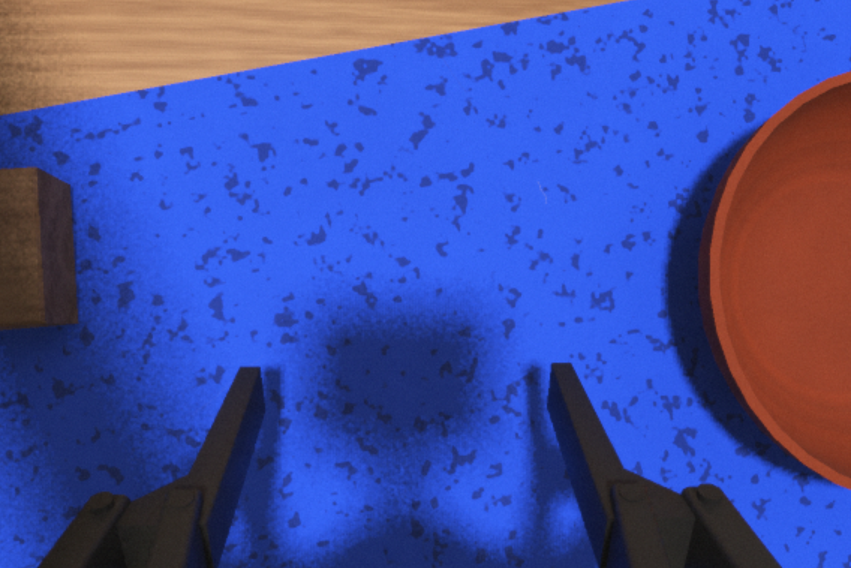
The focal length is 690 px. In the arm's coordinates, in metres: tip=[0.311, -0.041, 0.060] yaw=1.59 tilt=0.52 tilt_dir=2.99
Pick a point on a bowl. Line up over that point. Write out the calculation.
Bowl: at (812, 279)
Where the gripper would land: (395, 378)
Error right in the image ≈ 0.139 m
Error up in the image ≈ 0.030 m
Image right, in the arm's axes = (cos(yaw), sin(yaw)) = (cos(1.59), sin(1.59)) = (-0.019, 1.000)
Image up, in the arm's axes = (-sin(yaw), cos(yaw)) = (-1.000, -0.019)
Move = error right × image right + error up × image up = 0.139 × (-0.019, 1.000) + 0.030 × (-1.000, -0.019) = (-0.033, 0.138) m
New position = tip + move = (0.311, -0.041) + (-0.033, 0.138) = (0.278, 0.097) m
Distance to move = √((-0.033)² + 0.138²) = 0.142 m
Lined up before the move (within 0.02 m)? 0.142 ≥ 0.02, so no
